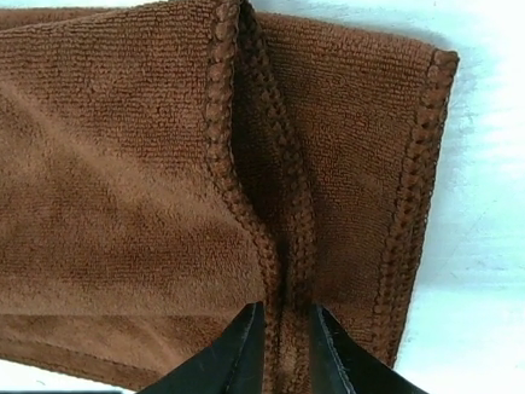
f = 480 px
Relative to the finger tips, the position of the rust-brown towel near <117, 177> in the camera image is higher.
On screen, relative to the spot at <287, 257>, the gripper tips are lower.
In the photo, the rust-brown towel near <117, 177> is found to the left of the gripper.
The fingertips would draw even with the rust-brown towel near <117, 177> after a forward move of 2 cm.
